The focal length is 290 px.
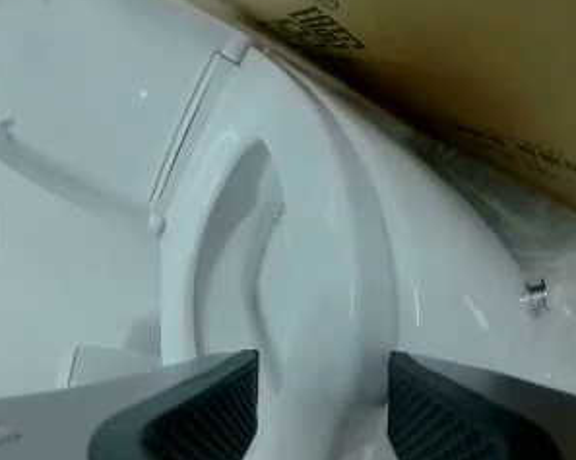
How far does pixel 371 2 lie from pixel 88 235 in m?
0.95

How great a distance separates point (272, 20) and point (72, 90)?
35.4cm

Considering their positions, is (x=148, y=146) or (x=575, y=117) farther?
(x=148, y=146)

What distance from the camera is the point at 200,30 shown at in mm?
382

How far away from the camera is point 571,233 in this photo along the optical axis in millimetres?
323

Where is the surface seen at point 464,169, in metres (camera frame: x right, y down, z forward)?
(0.344, -0.117, 0.500)

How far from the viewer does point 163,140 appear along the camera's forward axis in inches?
19.31

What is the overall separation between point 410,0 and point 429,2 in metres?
0.02

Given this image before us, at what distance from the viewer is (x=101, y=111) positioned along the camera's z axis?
445 millimetres

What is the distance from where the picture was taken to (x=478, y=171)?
47.7 centimetres

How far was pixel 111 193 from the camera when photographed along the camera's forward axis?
52.1 cm

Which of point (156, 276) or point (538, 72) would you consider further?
point (156, 276)

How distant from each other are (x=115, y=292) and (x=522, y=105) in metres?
1.16

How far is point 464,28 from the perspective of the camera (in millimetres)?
146

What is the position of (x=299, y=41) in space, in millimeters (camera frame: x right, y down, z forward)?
(11, -275, 382)

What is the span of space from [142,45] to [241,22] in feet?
0.53

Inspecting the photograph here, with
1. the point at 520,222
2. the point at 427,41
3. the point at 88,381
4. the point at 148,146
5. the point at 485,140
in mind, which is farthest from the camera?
the point at 88,381

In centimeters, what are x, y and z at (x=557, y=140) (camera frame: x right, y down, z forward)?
(24.9, -8.2, 19.7)

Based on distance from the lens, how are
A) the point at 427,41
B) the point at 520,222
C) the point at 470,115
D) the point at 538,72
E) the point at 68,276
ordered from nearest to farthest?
the point at 538,72 < the point at 427,41 < the point at 470,115 < the point at 520,222 < the point at 68,276

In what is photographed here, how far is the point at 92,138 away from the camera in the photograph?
0.47 meters

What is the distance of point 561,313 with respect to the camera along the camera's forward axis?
1.041ft

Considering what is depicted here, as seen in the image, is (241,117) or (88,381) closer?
(241,117)

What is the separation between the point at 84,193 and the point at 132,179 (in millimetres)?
98
